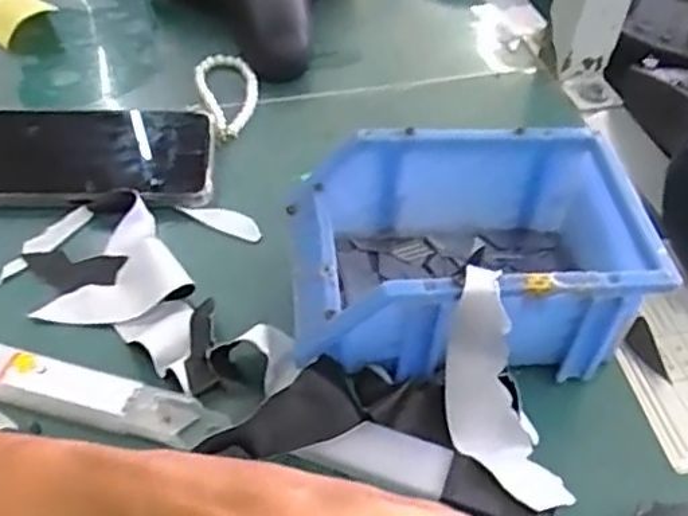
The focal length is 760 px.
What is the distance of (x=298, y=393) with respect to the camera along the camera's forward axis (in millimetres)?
361

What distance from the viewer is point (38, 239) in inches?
17.56

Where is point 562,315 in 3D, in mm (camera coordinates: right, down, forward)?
(106, 28, 368)

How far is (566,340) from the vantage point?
15.15 inches

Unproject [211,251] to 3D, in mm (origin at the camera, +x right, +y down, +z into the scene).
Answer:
(-80, -4, 461)

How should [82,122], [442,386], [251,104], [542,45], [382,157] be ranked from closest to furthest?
[442,386] < [382,157] < [82,122] < [251,104] < [542,45]

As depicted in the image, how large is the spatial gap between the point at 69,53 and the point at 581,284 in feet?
1.510

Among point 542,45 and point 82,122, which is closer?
point 82,122

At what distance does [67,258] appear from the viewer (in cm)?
44.1

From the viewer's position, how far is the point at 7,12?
612 millimetres

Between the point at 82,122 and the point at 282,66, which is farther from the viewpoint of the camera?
the point at 282,66

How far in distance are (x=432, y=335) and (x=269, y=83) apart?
0.305m

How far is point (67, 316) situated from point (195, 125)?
159mm

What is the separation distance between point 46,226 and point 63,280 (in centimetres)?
4.6

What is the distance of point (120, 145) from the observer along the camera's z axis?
19.44 inches

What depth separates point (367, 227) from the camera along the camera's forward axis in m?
0.459

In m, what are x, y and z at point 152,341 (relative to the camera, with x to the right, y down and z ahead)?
(-0.097, 0.043, 0.389)

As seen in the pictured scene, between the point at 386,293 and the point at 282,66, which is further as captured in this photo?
the point at 282,66

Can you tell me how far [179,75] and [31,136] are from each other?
128 millimetres

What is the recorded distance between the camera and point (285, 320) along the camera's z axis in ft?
1.287

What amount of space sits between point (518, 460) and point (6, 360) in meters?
0.252

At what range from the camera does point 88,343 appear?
40.1 cm

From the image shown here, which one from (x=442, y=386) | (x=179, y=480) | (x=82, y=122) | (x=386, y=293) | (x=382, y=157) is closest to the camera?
(x=179, y=480)
